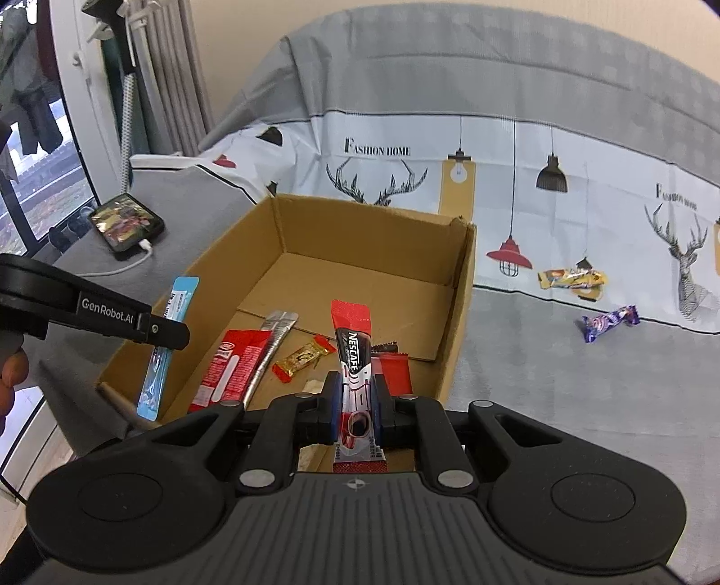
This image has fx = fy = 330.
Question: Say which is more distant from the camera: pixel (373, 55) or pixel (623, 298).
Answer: Pixel (373, 55) is farther.

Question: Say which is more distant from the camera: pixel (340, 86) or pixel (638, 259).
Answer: Pixel (340, 86) is farther.

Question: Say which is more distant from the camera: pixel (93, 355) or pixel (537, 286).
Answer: Pixel (537, 286) is farther.

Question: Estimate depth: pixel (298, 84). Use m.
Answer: That's 0.593 metres.

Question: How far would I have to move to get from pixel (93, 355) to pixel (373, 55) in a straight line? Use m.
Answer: Around 0.664 metres, point to point.

